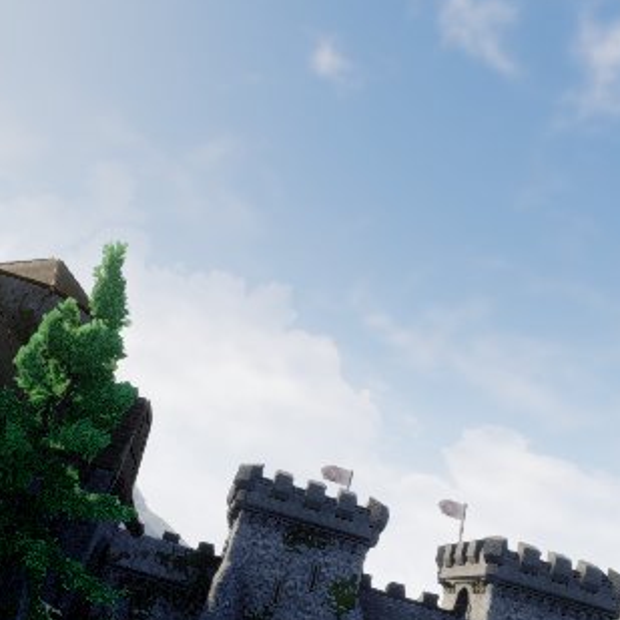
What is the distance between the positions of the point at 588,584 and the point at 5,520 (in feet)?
160

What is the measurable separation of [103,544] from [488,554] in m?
34.8

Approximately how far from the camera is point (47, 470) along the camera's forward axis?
518 inches

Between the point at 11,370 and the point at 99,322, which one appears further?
the point at 11,370

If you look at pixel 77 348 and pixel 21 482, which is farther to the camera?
pixel 77 348

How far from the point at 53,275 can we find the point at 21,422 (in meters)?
13.9

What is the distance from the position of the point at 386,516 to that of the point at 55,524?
31.8m

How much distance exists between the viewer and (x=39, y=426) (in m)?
13.7

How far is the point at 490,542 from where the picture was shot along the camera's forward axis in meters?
48.8

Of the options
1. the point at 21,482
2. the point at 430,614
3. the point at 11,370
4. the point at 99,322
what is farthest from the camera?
the point at 430,614

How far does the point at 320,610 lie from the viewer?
44.9 m

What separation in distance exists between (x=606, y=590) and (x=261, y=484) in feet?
91.9

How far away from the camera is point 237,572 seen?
4475 cm

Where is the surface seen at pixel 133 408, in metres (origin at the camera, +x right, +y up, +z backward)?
(-6.74, -3.84, -24.23)

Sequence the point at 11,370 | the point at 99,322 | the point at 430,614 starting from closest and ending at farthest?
the point at 99,322 → the point at 11,370 → the point at 430,614

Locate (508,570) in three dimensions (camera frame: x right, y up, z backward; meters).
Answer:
(15.11, -20.05, -48.05)

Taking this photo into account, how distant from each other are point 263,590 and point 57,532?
27.5m

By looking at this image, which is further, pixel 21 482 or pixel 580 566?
pixel 580 566

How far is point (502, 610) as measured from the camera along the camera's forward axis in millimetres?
47208

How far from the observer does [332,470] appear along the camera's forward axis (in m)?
58.2

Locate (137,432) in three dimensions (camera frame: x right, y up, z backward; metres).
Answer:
(-6.71, -4.85, -24.66)

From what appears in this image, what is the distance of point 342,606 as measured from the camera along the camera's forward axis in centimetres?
4529

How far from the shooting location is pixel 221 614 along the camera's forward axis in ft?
141
